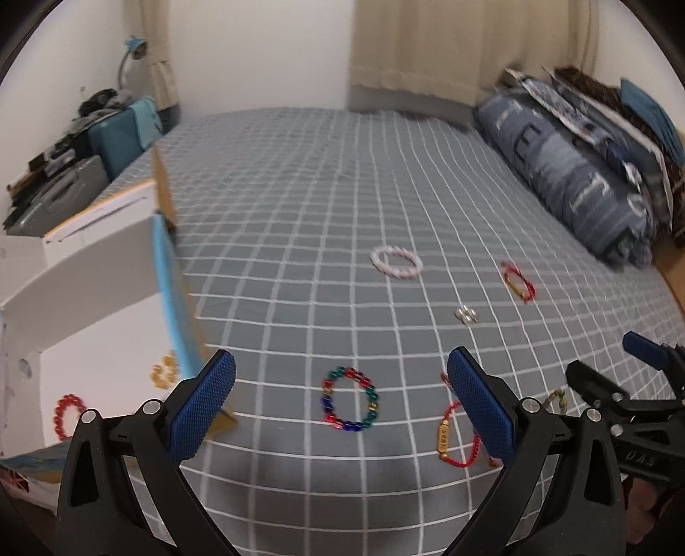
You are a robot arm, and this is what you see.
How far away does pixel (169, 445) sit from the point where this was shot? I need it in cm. Approx. 5.2 cm.
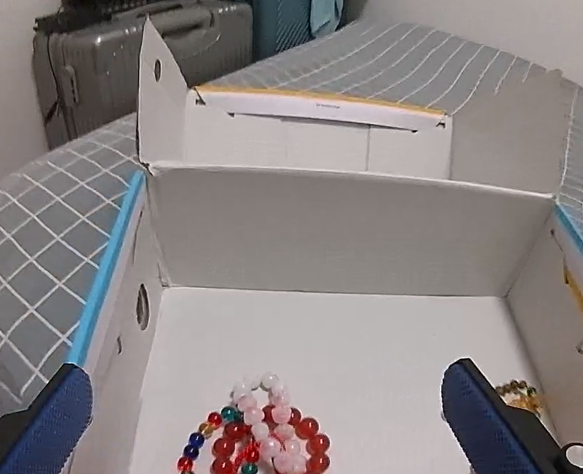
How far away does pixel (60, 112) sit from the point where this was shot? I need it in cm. Approx. 74.9 cm.
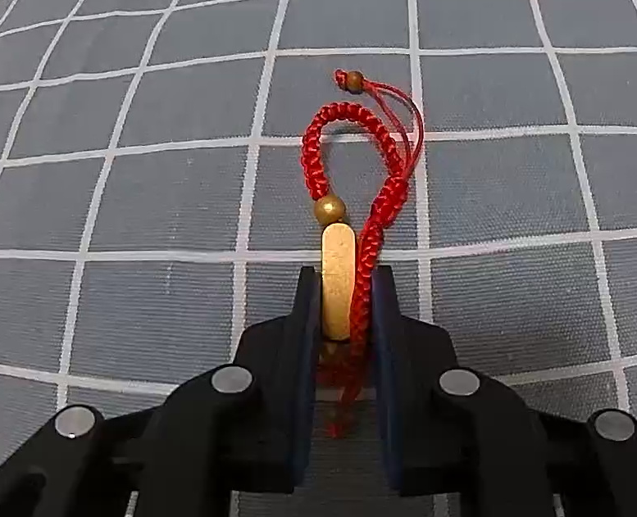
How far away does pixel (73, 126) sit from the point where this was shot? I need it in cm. Approx. 16.1 cm.
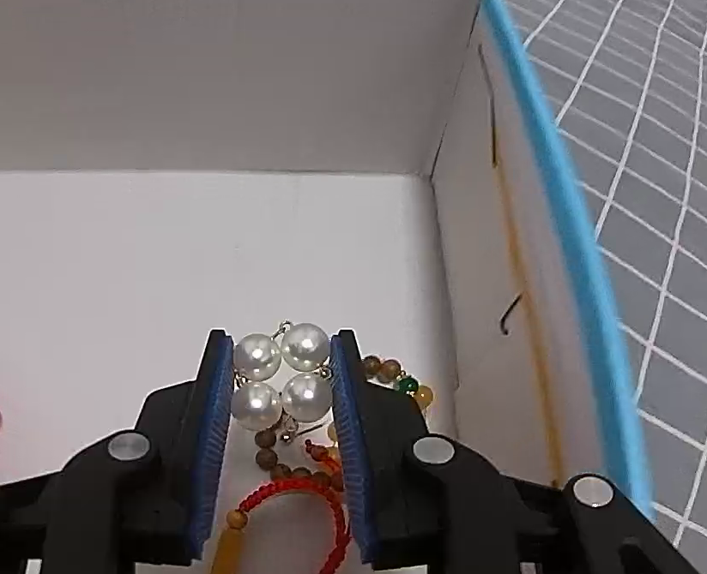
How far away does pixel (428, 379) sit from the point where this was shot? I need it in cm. Approx. 22.1 cm.
